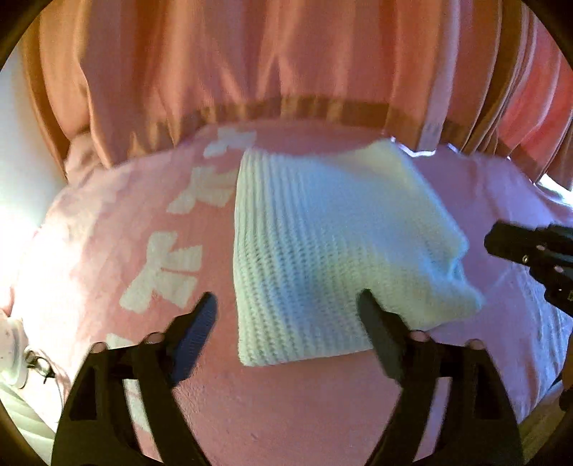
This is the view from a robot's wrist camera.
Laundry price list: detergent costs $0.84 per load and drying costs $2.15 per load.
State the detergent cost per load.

$0.84 per load

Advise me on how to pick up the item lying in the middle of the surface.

Pinch its layers together gently and lift slowly so it doesn't come unfolded.

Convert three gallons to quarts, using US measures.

Three US gallons equal 12 quarts.

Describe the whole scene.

A pale, folded piece of fabric lies on a pinkish cloth-covered surface with some lighter patches. Reddish-orange fabric hangs in folds behind it, and dark gripper parts reach in from the bottom and right edges.

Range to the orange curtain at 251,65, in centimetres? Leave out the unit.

31.1

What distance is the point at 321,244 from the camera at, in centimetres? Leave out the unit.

16.0

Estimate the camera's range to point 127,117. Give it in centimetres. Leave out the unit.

30.4

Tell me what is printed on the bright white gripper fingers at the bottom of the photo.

The gripper fingers at the bottom are black, not white, and no printing is visible on them.

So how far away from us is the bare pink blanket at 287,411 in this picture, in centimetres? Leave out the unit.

13.3

